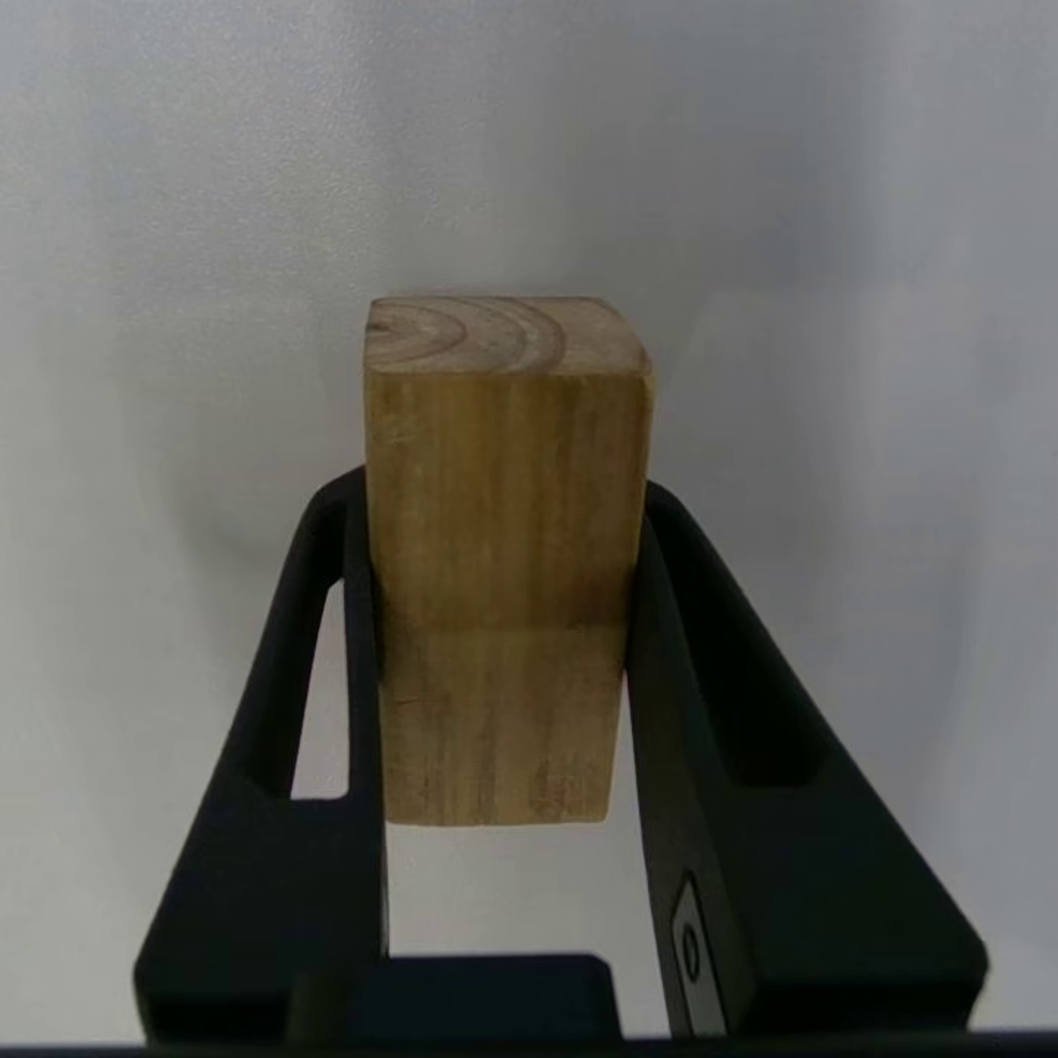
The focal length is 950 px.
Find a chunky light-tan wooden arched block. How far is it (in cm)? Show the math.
Position in the image: (506, 559)
Edge pixels: (372, 562), (635, 562)
Apparent size = 635 - 372 = 263 px
True size: about 2.9 cm
Distance = focal length * true size / apparent size = 950 * 2.9 / 263 = 10.5 cm
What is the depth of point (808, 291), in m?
0.124
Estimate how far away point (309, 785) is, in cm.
15.8
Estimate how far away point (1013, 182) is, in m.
0.118
